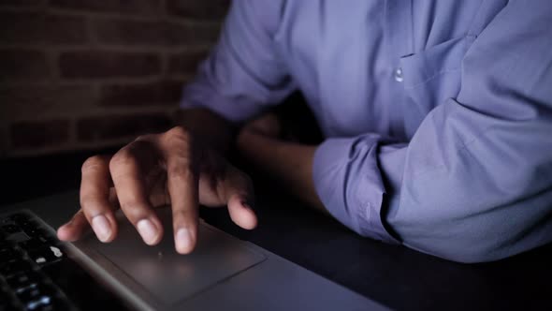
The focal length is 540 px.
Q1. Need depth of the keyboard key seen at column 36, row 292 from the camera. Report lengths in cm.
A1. 24.2 cm

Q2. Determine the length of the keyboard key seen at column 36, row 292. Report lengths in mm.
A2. 17 mm

